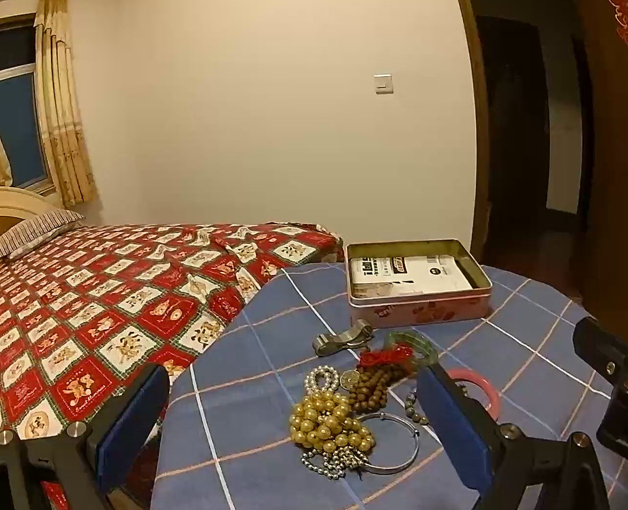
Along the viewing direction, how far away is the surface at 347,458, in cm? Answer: approx. 19.7 cm
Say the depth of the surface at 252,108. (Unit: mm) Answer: approx. 1533 mm
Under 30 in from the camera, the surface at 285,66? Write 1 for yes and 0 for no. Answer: 0
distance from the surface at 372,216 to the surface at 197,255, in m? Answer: approx. 1.113 m
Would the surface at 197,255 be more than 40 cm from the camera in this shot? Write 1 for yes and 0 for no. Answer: 1
